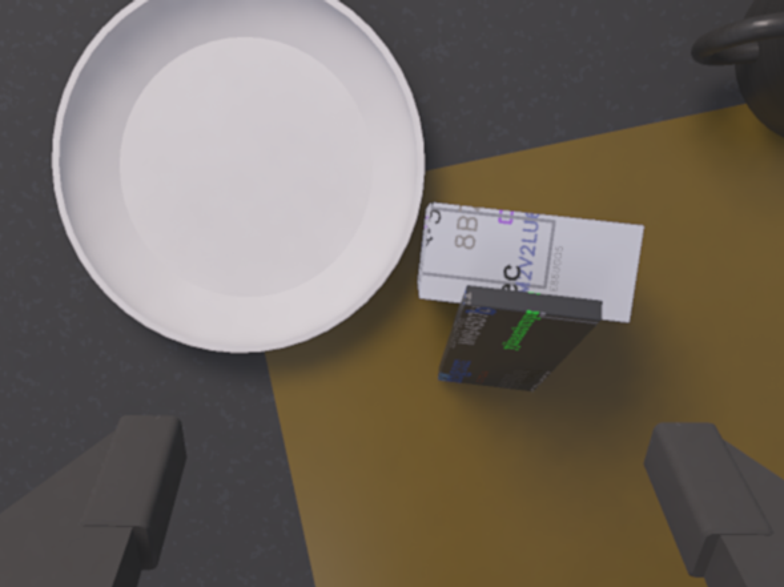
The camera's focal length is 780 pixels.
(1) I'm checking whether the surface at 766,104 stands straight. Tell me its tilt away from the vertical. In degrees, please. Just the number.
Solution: 0
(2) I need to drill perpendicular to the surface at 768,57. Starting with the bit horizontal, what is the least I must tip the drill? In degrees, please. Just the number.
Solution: 0
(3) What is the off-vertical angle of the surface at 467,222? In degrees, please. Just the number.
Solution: 90
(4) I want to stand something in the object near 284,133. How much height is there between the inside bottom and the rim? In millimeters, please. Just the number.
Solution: 22
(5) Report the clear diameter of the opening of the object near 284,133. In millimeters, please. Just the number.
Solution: 184
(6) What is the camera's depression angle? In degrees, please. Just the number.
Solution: 85
